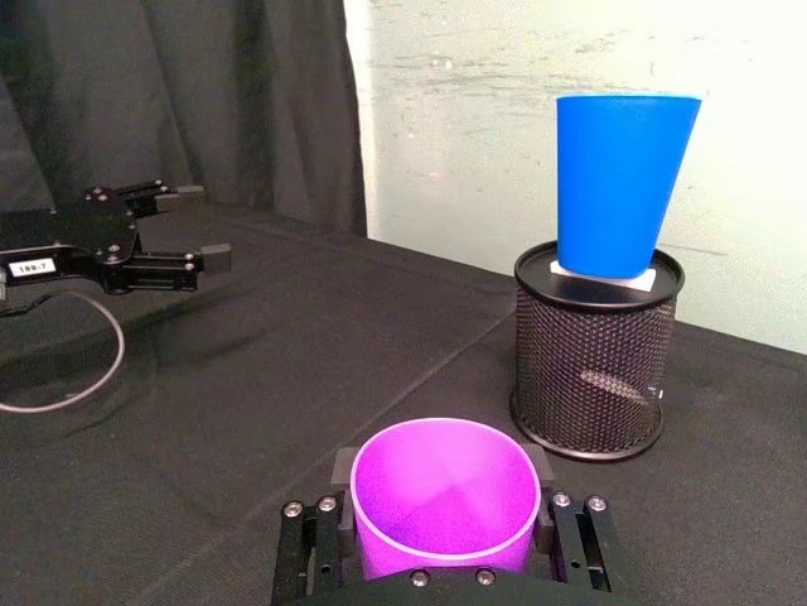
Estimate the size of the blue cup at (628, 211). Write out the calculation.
Actual size ~ 8.3 cm
Endpoints: (628, 95), (628, 278)
Apparent size = 278 - 95 = 183 px
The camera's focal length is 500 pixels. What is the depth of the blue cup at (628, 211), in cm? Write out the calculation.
Distance = focal length * actual size / apparent size = 500 * 8.3 / 183 = 22.7 cm
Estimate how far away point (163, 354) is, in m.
0.40
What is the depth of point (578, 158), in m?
0.23
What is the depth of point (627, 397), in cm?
25.2
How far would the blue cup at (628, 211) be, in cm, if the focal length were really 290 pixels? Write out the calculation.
Distance = focal length * actual size / apparent size = 290 * 8.3 / 183 = 13.2 cm
